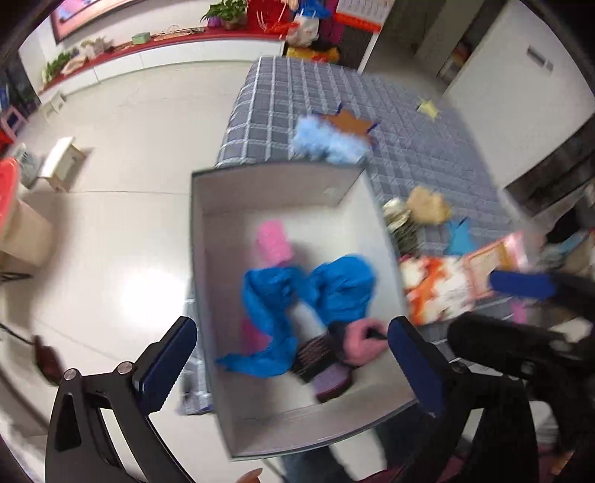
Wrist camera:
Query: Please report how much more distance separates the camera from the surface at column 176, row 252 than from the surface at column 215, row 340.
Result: 57.9 cm
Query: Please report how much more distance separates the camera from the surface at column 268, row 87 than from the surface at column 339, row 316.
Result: 14.3 cm
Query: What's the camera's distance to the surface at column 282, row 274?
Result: 24.2 cm
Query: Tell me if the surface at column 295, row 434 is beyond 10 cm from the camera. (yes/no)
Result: Yes
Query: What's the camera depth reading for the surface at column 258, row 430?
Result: 19.5 cm
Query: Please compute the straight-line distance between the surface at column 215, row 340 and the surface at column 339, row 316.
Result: 14.9 cm
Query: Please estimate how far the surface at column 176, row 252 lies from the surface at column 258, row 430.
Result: 78.2 cm
